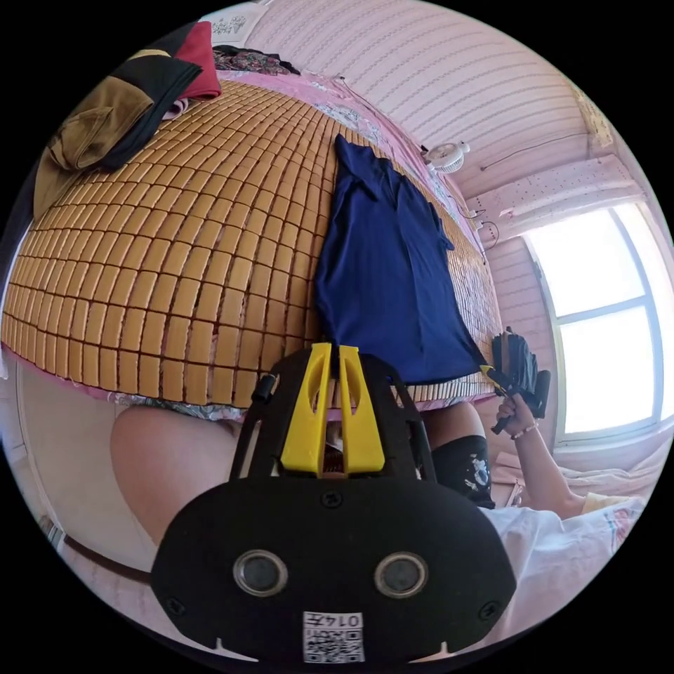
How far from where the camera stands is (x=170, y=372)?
149mm

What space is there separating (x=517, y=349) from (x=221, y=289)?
1.085m

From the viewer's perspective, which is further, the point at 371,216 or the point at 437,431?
the point at 437,431

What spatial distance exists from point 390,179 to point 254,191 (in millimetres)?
435

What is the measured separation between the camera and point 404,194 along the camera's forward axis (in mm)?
477

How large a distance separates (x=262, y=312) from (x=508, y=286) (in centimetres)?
213.4

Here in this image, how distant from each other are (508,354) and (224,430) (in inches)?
42.26

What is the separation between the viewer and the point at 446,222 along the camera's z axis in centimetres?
76.6

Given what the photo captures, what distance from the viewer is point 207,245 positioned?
0.586 ft

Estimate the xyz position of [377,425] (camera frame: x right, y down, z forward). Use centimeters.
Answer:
(1.4, 3.3, 7.4)

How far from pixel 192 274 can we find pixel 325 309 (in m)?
0.164

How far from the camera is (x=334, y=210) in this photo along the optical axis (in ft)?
0.992

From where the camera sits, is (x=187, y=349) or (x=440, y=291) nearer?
(x=187, y=349)

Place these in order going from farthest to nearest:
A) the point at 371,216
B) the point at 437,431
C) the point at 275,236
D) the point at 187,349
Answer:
the point at 437,431
the point at 371,216
the point at 275,236
the point at 187,349

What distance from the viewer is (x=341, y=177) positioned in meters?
0.337

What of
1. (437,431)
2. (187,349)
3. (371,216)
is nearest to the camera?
(187,349)

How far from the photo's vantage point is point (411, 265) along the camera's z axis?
417 mm

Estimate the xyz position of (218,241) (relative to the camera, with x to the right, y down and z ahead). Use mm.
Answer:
(-145, -121, 187)

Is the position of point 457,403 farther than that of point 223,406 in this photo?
Yes

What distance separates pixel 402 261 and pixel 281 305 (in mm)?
294

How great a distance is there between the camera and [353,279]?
295 mm

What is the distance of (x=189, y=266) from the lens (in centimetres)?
16.6

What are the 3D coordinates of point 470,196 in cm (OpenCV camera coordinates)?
(145.6, -167.0, 155.7)
